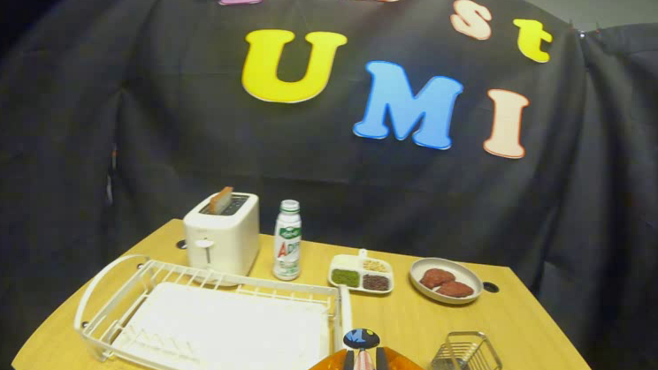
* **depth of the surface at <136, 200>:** 849mm
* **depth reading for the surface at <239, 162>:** 880mm
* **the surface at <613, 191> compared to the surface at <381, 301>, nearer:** The surface at <381, 301>
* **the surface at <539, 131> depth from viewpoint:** 874mm
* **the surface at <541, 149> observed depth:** 880mm
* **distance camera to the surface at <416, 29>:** 842mm
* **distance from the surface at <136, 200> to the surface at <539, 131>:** 1475mm
